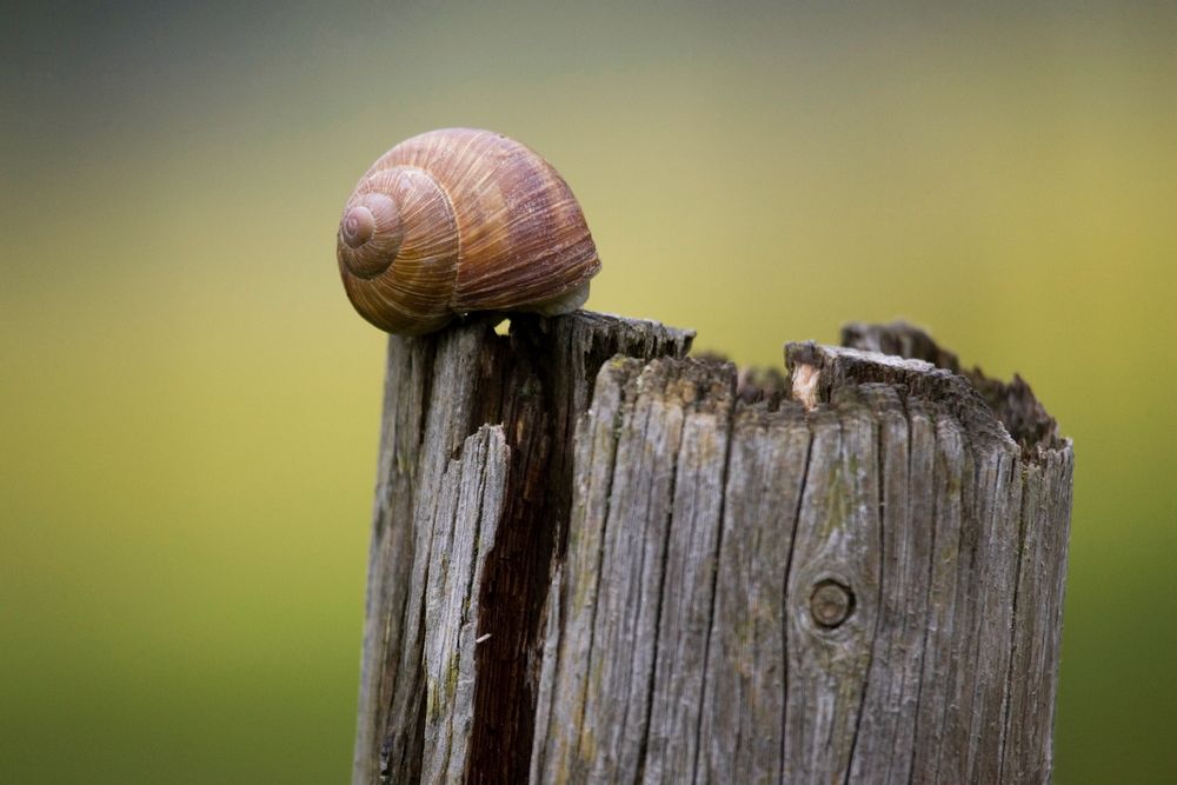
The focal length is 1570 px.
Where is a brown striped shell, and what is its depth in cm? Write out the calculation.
Pixel: (463, 234)
Endpoints: (338, 237), (587, 230)
Apparent span = √((587 - 338)² + (237 - 230)²) = 249 px
True span ≈ 3.8 cm
Distance from the camera = focal length · true span / apparent span = 1570 · 3.8 / 249 = 24.0 cm
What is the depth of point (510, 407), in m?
0.242
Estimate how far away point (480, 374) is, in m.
0.243
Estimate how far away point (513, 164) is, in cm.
23.9
